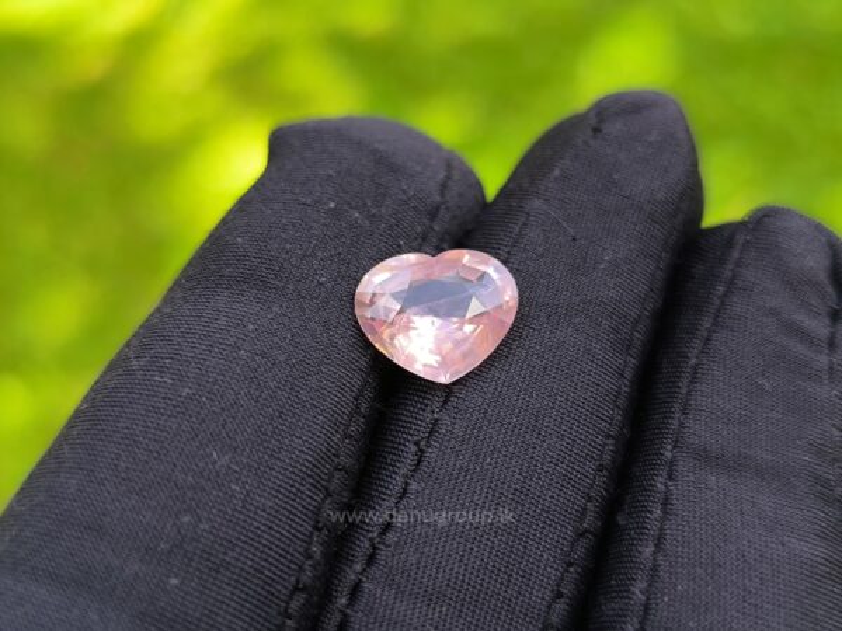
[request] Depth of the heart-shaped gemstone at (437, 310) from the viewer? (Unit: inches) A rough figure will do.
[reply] The depth is 4 in.
